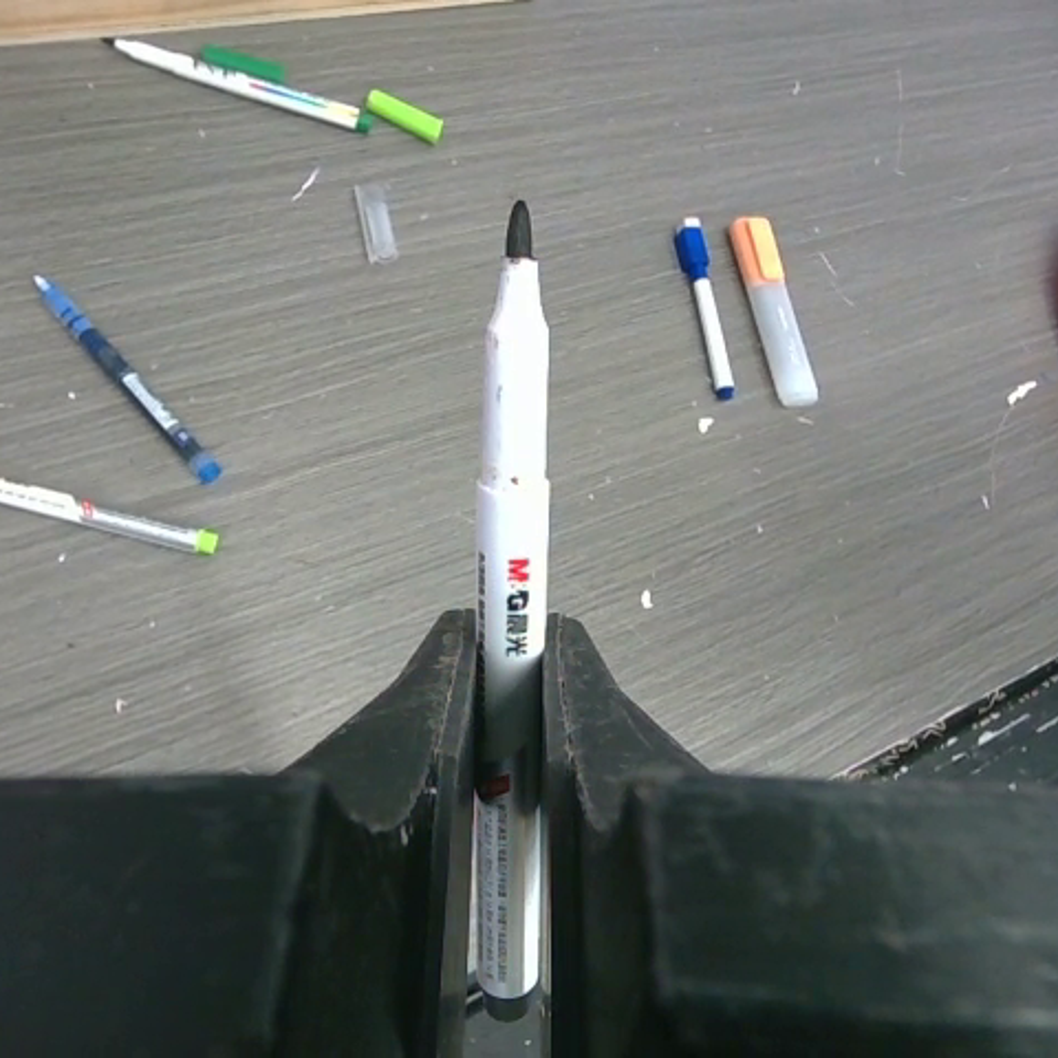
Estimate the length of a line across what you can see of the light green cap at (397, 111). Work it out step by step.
Physical span ≈ 4.4 cm
Endpoints: (366, 96), (441, 134)
Span in the image = √((441 - 366)² + (134 - 96)²) = 84 px
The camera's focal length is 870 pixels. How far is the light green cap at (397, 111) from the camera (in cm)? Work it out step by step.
Distance = focal length × physical span / span in the image = 870 × 4.4 / 84 = 45.6 cm
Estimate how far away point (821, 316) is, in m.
0.512
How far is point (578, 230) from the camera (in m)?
0.478
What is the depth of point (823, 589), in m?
0.454
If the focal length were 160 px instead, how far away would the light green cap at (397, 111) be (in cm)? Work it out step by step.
Distance = focal length × physical span / span in the image = 160 × 4.4 / 84 = 8.4 cm
